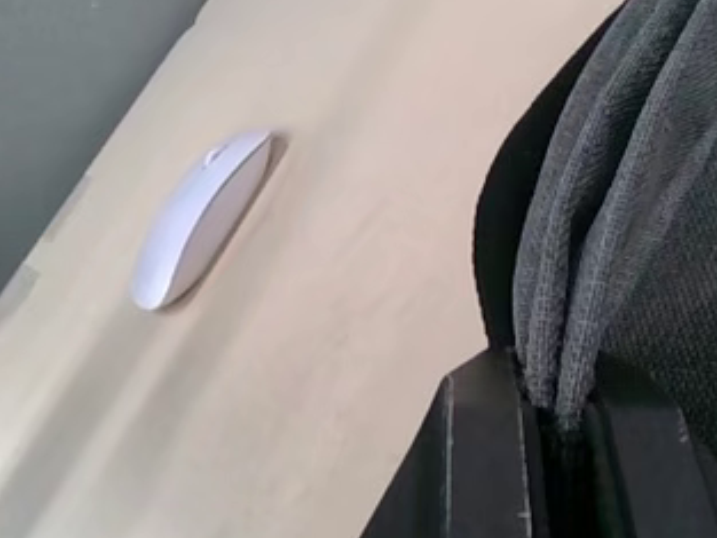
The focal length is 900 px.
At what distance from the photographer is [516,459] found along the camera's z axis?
0.230 feet

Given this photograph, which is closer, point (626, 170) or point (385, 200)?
point (626, 170)

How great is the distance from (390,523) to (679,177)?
0.156 feet

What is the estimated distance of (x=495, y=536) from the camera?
0.063 m

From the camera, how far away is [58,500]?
39.8 cm

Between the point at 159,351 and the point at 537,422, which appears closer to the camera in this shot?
the point at 537,422

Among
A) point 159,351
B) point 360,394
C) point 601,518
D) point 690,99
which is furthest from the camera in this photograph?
point 159,351

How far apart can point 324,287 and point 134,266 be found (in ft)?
0.616

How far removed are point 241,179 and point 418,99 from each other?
0.388 feet

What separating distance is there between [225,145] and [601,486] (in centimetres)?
43.1

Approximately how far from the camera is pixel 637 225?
0.087 m

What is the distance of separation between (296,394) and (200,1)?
1.951 feet

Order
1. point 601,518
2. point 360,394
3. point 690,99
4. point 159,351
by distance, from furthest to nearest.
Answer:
1. point 159,351
2. point 360,394
3. point 690,99
4. point 601,518

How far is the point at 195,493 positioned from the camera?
0.317 metres

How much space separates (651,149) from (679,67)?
0.010 m

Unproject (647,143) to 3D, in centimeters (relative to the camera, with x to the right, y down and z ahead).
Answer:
(2.9, -1.2, 8.8)

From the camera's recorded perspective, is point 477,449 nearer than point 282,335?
Yes

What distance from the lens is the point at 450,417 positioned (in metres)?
0.075

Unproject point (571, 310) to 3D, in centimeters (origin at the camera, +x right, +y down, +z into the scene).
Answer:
(2.0, 0.4, 8.3)

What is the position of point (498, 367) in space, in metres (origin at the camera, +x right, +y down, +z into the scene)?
(0.013, 0.009, 0.082)

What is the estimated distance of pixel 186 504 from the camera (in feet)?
1.045

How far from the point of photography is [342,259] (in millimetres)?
339

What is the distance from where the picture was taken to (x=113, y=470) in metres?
0.376
